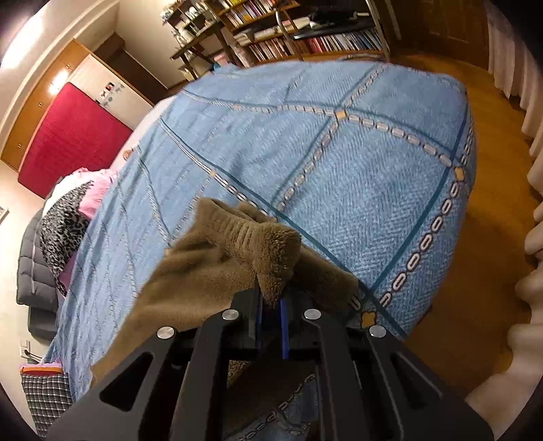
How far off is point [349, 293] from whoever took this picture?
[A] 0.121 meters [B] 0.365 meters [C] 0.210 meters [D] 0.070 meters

[A] 0.121 meters

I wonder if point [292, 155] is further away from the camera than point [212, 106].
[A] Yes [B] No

[B] No

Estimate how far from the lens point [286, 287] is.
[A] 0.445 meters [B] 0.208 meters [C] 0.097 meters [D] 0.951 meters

[C] 0.097 meters

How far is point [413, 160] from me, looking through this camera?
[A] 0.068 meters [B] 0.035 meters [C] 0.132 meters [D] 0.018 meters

[C] 0.132 meters

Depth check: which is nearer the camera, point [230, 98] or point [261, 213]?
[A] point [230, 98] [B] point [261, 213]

[B] point [261, 213]

